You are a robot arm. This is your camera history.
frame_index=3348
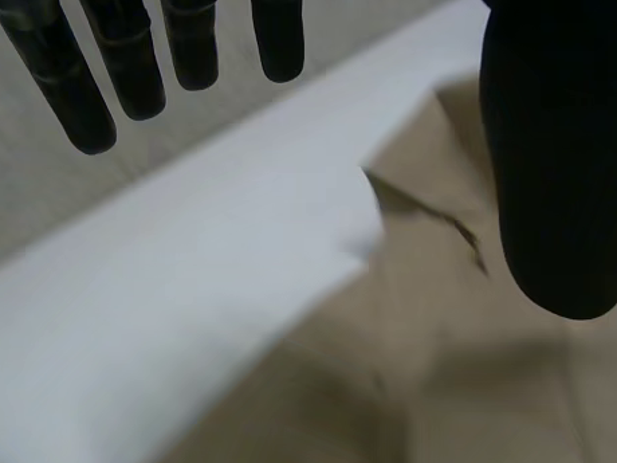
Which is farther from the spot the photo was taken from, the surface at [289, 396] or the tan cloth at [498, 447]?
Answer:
The surface at [289, 396].
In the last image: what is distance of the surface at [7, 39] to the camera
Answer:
Roughly 528 mm.
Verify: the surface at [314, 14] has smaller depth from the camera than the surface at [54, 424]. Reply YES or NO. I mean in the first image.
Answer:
NO.
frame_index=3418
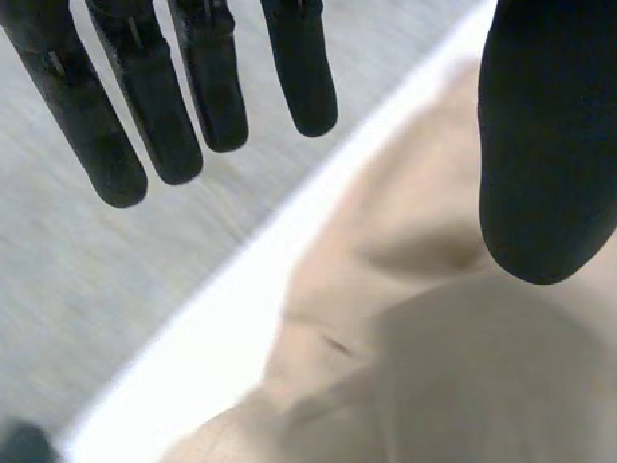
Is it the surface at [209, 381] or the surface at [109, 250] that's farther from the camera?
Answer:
The surface at [109, 250].
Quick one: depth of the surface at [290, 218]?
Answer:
Roughly 661 mm.
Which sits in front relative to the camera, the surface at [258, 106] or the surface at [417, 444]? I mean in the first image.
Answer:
The surface at [417, 444].
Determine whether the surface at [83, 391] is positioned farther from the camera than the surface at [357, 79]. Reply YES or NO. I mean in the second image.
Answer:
NO.
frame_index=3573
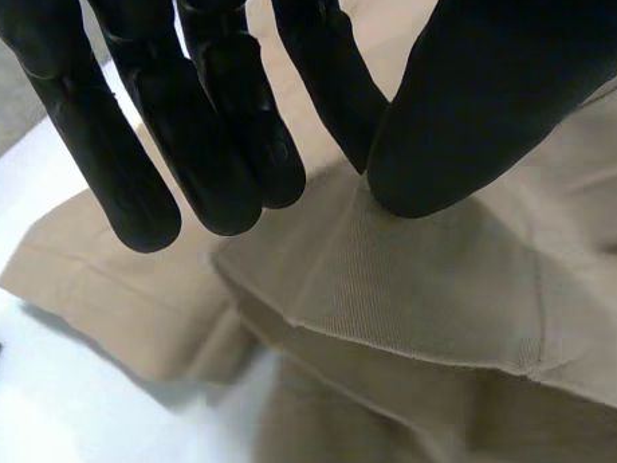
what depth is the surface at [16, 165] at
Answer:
Roughly 581 mm.
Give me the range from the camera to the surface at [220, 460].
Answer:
Roughly 210 mm.
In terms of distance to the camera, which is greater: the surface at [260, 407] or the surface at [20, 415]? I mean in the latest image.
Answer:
The surface at [20, 415].
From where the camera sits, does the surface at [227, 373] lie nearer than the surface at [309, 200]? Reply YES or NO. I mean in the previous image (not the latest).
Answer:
YES.
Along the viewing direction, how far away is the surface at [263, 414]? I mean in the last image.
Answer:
Roughly 215 mm.
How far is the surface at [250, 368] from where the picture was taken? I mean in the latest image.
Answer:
Roughly 235 mm.
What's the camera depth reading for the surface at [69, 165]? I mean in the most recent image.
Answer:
Roughly 497 mm.
